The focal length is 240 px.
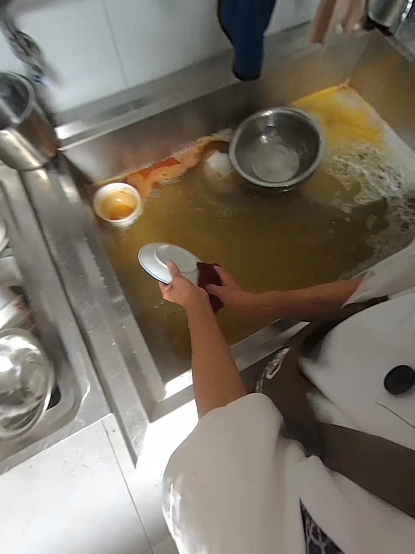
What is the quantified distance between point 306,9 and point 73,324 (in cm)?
90.2

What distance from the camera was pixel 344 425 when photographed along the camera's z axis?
0.16m

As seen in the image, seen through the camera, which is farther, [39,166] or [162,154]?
[162,154]

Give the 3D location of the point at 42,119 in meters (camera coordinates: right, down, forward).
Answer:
(-0.365, -0.347, 0.539)

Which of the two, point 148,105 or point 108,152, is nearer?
point 148,105

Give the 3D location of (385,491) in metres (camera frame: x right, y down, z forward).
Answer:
(0.087, 0.105, 0.120)

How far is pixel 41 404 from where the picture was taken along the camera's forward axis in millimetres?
468

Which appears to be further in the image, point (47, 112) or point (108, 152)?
point (108, 152)

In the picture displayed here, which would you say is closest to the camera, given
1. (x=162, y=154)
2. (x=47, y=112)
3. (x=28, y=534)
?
(x=47, y=112)

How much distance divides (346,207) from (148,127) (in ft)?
1.94

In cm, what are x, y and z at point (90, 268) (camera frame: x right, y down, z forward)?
(-24.2, -1.7, 50.4)

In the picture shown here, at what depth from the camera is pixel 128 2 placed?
512mm

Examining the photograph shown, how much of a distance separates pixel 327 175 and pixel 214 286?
1.570 feet

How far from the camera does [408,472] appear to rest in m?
0.12

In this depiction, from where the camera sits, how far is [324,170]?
2.235 ft

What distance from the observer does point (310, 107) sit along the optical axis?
733 millimetres

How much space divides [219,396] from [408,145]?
82.5cm

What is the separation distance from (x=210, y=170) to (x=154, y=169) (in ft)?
0.56

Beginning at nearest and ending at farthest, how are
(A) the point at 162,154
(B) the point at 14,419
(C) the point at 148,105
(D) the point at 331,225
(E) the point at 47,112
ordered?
(B) the point at 14,419
(E) the point at 47,112
(C) the point at 148,105
(D) the point at 331,225
(A) the point at 162,154

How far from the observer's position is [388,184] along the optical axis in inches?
27.28

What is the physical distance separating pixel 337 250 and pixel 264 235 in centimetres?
20.2

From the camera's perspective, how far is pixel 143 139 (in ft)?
2.29

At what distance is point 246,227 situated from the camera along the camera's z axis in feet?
2.31
